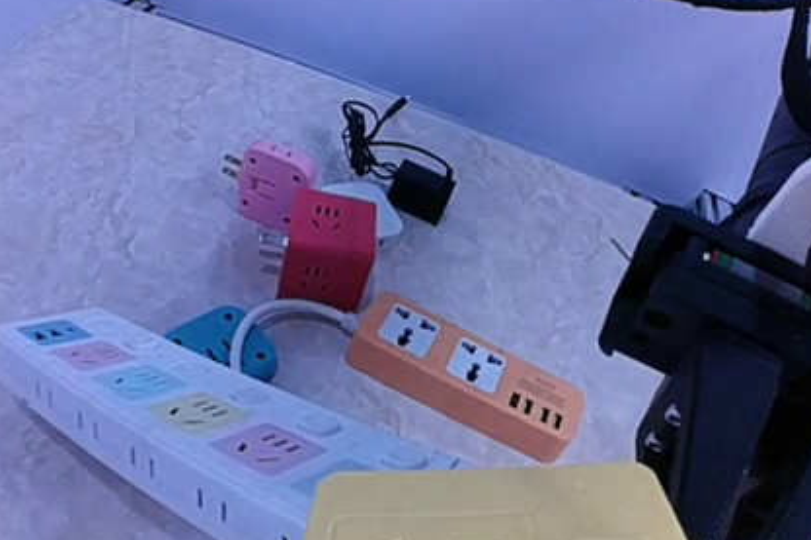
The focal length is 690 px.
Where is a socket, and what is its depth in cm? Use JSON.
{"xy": [447, 369], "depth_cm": 43.9}
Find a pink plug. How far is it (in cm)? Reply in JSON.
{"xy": [270, 174], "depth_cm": 47.5}
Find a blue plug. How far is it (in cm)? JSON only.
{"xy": [209, 332], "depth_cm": 40.8}
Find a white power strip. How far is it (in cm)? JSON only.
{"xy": [234, 453], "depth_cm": 24.7}
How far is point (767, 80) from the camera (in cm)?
67.7
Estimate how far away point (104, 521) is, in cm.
31.4
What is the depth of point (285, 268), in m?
0.440
